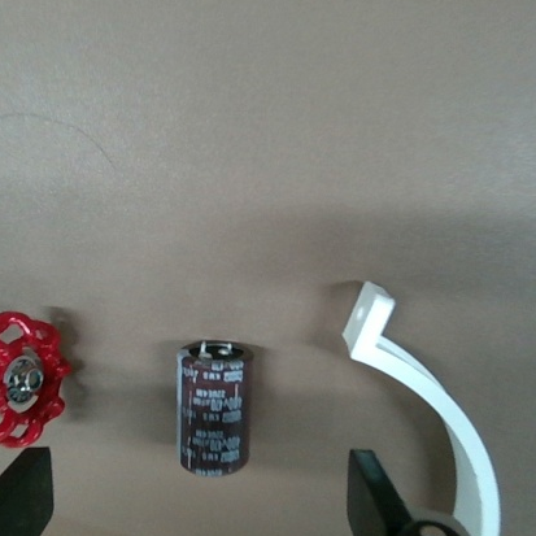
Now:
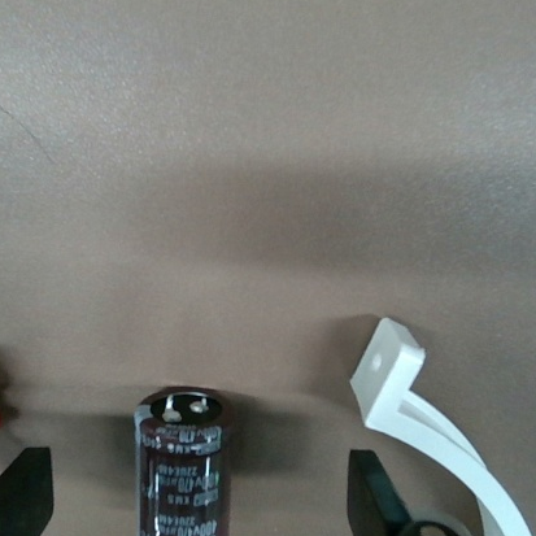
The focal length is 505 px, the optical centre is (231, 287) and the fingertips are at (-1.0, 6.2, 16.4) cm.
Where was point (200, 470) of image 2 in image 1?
[227, 393]
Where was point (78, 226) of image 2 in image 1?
[133, 216]
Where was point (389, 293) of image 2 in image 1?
[370, 264]
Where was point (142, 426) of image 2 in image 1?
[183, 361]
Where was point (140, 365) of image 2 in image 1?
[180, 322]
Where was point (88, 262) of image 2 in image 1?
[141, 244]
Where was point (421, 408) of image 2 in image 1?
[393, 349]
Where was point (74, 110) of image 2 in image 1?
[132, 130]
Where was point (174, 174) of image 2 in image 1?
[206, 176]
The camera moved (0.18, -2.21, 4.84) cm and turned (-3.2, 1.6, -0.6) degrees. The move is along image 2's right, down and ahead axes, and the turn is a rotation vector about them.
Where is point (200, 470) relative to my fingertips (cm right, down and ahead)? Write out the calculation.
In image 1: (227, 393)
Lens distortion: small
With the camera's turn undone = (227, 393) rotated by (3.2, -1.6, 0.6) degrees = (212, 364)
Disparity in y = 364 - 470 = -106 px
Pixels from centre = 364 - 287 = 77 px
Depth = (focal length * move down - pixels from centre * move ahead) / disparity = (505 * (-2.21) - 77 * 4.84) / (-106) = (-1116.05 - 372.68) / (-106) = -1488.73 / (-106) = 14.0 cm
Right of the camera = (x - centre x) * depth / focal length = (200 - 231) * 14.0 / 505 = -0.9 cm
Down from the camera = (y - centre y) * depth / focal length = (470 - 287) * 14.0 / 505 = 5.1 cm
Offset = (right, down, depth) - fingertips = (-0.9, 5.1, 14.0) - (-1.0, 6.2, 16.4) = (0.1, -1.1, -2.4) cm
Is that point where the fingertips would close? maybe
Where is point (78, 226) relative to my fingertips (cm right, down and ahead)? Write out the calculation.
In image 1: (133, 216)
Lens distortion: small
With the camera's turn undone = (133, 216) rotated by (3.2, -1.6, 0.6) degrees = (118, 185)
Disparity in y = 185 - 226 = -41 px
Pixels from centre = 185 - 287 = -102 px
Depth = (focal length * move down - pixels from centre * move ahead) / disparity = (505 * (-2.21) - (-102) * 4.84) / (-41) = (-1116.05 - (-493.68)) / (-41) = -622.37 / (-41) = 15.2 cm
Right of the camera = (x - centre x) * depth / focal length = (78 - 231) * 15.2 / 505 = -4.6 cm
Down from the camera = (y - centre y) * depth / focal length = (226 - 287) * 15.2 / 505 = -1.8 cm
Offset = (right, down, depth) - fingertips = (-4.6, -1.8, 15.2) - (-1.0, 6.2, 16.4) = (-3.6, -8.0, -1.2) cm
Is that point where the fingertips would close? no
